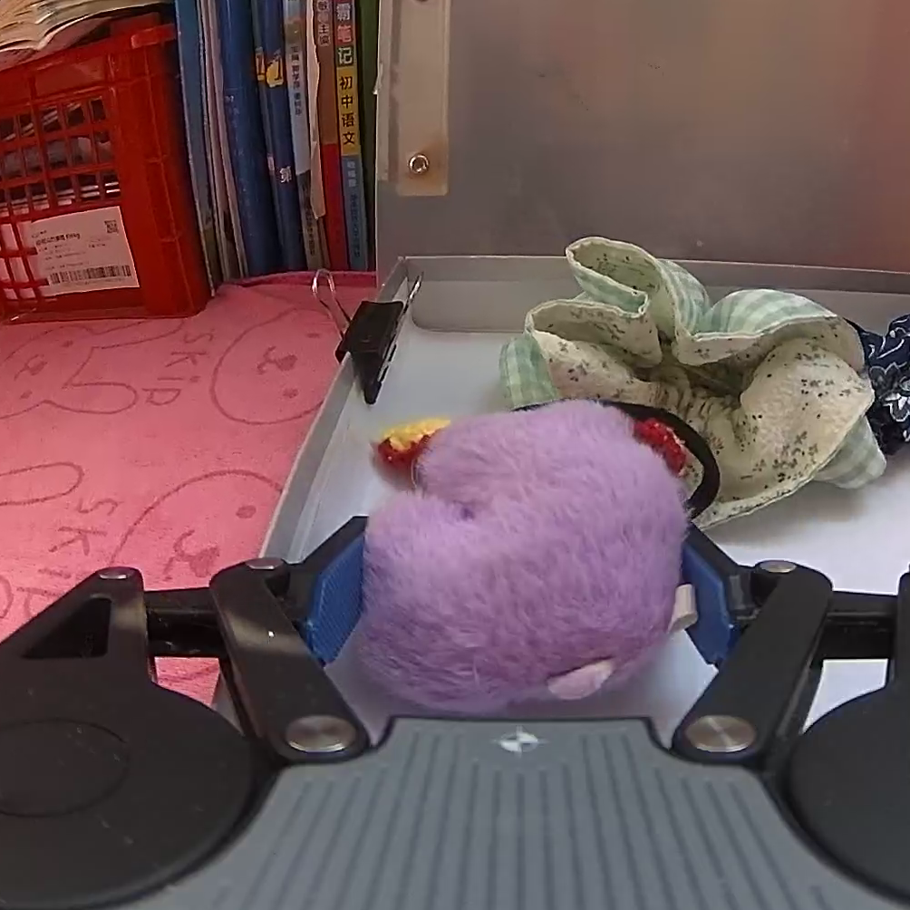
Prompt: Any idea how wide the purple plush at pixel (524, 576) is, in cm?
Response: 6.1 cm

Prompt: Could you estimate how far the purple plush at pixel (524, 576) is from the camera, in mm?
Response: 114 mm

